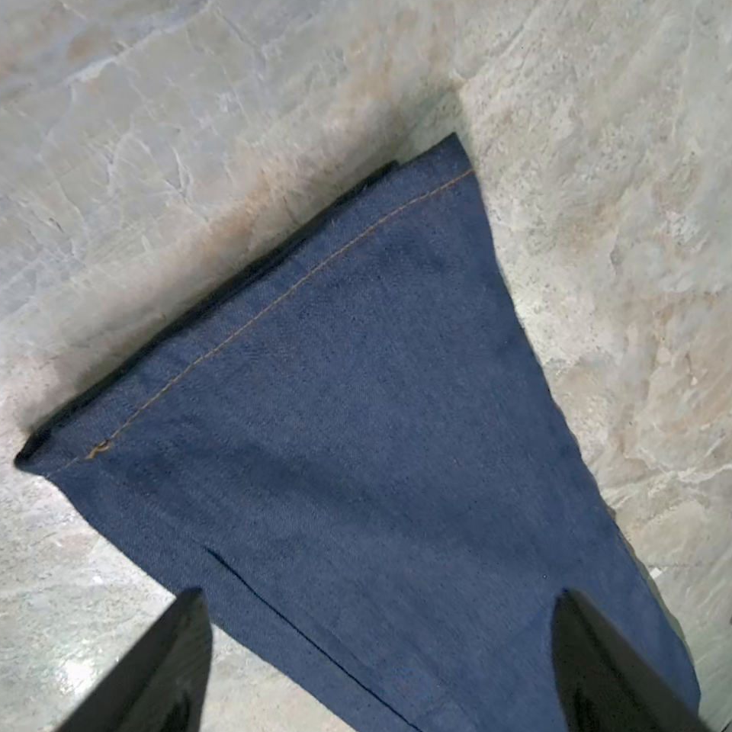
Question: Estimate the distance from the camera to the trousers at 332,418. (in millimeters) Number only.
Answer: 219

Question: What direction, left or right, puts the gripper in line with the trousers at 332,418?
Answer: left

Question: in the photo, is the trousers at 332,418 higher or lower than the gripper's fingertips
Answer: higher

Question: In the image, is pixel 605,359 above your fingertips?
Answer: yes

